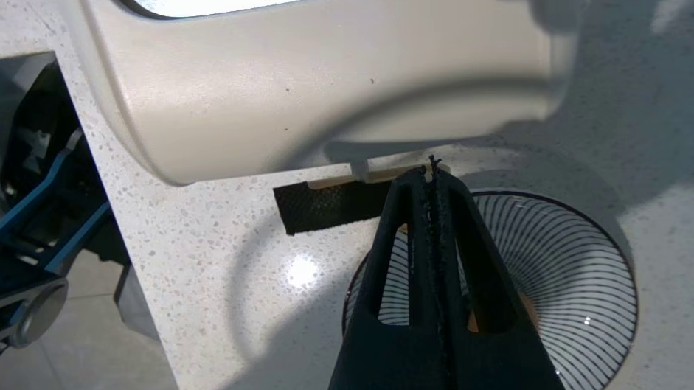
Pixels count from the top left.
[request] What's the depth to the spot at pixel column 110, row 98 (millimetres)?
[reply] 118 millimetres from the camera.
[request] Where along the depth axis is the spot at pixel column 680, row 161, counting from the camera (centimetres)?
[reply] 27.8 centimetres.
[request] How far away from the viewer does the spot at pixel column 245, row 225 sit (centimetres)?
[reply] About 31.1 centimetres.
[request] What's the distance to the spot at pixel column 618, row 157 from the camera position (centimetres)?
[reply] It's about 28.1 centimetres away.
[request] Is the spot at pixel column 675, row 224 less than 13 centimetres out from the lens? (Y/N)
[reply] N
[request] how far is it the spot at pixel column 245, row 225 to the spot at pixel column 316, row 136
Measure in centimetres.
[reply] It comes to 19.8 centimetres.
